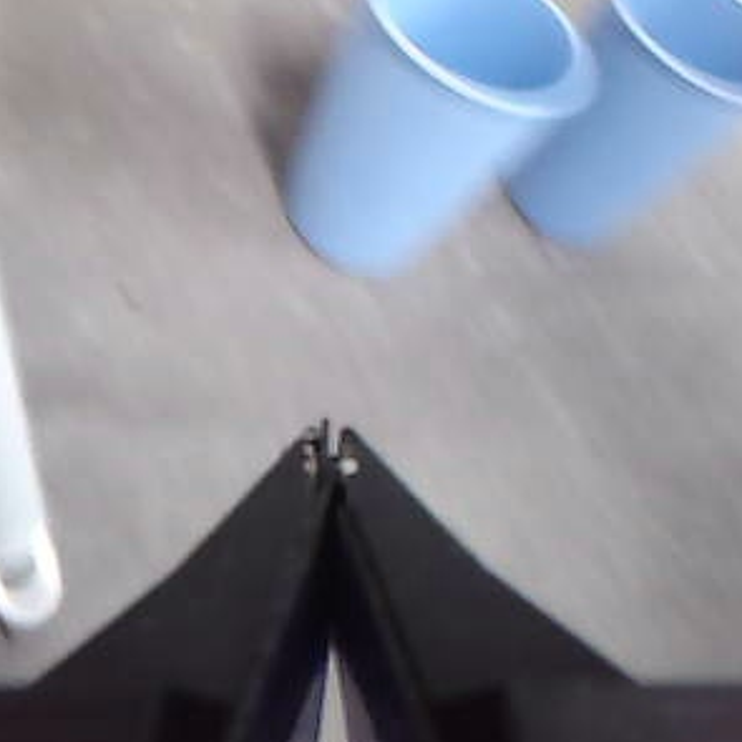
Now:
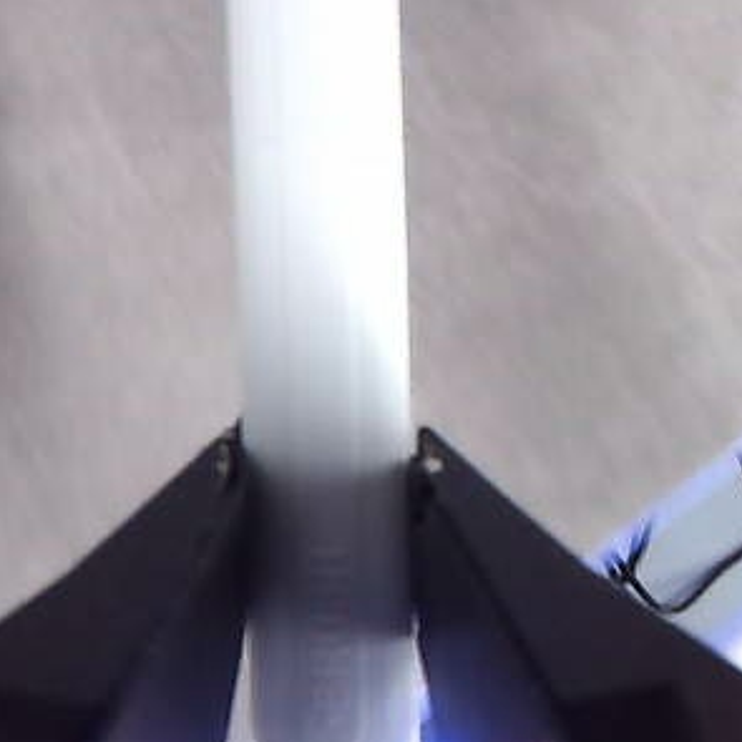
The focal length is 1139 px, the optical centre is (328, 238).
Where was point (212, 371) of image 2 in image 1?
hidden
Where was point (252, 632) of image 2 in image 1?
moved
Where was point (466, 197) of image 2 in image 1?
[616, 549]
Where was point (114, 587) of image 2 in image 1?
on the gripper
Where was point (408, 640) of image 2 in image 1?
moved
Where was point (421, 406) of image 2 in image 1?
out of view
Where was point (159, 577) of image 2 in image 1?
on the gripper
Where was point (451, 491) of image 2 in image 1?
on the gripper
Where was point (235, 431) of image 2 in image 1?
on the gripper
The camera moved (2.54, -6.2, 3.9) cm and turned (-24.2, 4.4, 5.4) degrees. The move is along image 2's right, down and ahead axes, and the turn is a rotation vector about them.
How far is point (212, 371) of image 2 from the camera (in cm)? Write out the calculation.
Same point in image 1: hidden, so can't triangulate
Depth ≈ 32.6 cm
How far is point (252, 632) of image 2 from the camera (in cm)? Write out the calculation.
Same point in image 1: it moved, so can't triangulate
Depth ≈ 12.0 cm
